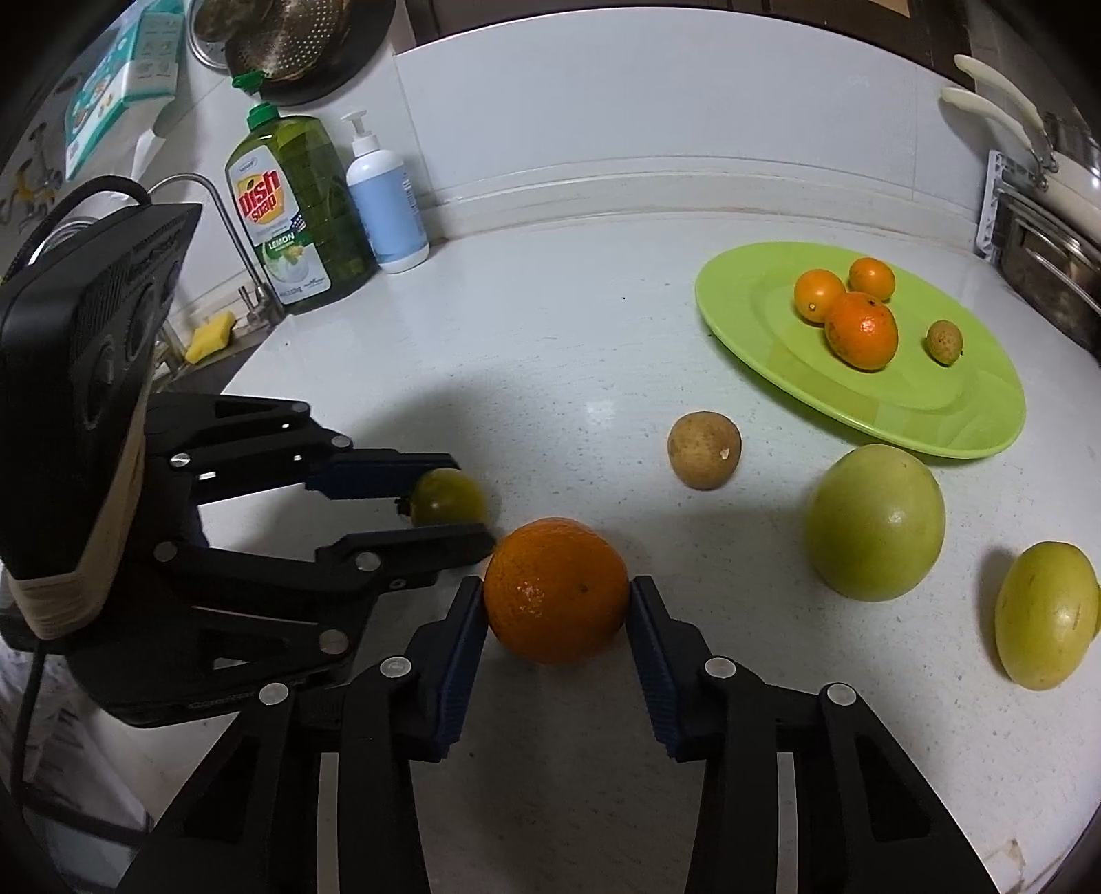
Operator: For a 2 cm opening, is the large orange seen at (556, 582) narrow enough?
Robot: No.
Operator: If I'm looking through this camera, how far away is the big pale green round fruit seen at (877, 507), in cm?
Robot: 9.2 cm.
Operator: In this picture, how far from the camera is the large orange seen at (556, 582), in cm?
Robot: That's 10.2 cm.
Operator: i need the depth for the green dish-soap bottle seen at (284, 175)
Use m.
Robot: It's roughly 0.260 m from the lens.
